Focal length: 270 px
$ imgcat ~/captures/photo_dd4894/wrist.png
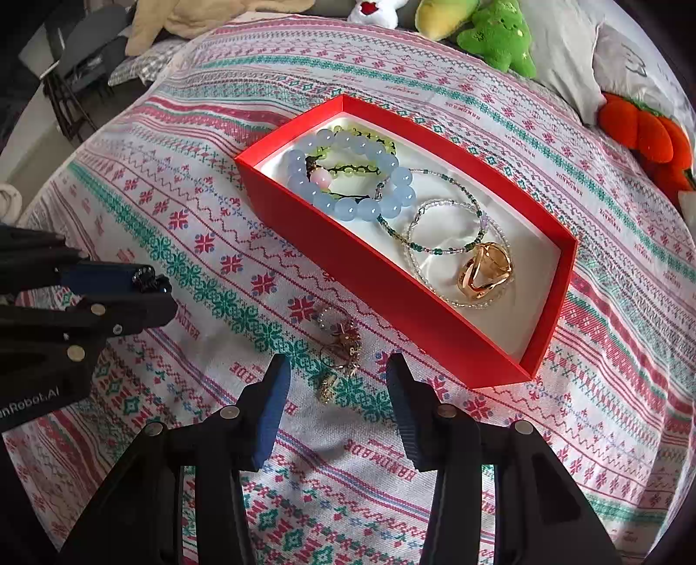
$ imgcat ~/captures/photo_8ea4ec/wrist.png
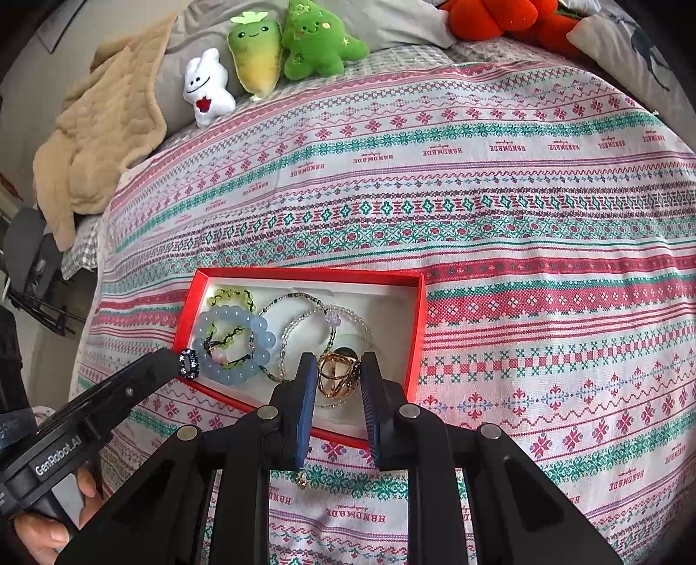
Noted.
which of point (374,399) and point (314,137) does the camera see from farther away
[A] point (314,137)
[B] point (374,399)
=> [A] point (314,137)
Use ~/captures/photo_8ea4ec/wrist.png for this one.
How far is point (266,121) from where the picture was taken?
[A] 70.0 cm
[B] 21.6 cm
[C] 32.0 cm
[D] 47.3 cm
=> [C] 32.0 cm
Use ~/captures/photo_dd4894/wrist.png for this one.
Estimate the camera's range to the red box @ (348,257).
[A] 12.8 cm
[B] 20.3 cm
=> [A] 12.8 cm
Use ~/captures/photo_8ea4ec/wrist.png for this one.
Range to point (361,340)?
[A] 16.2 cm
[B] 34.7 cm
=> [A] 16.2 cm
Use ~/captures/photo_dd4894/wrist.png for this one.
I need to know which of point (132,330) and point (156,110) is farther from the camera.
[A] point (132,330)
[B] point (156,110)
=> [B] point (156,110)
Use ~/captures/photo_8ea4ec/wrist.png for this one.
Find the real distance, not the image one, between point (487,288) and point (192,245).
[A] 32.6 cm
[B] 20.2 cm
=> [A] 32.6 cm
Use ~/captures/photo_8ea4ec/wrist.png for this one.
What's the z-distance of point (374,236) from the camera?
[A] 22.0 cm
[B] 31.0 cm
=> [A] 22.0 cm
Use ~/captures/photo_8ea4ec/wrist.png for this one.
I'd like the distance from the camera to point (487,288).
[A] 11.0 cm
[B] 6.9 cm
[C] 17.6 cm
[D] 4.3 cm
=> [C] 17.6 cm
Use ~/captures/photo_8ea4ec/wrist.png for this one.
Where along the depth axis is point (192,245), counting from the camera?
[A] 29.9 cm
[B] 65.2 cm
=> [A] 29.9 cm
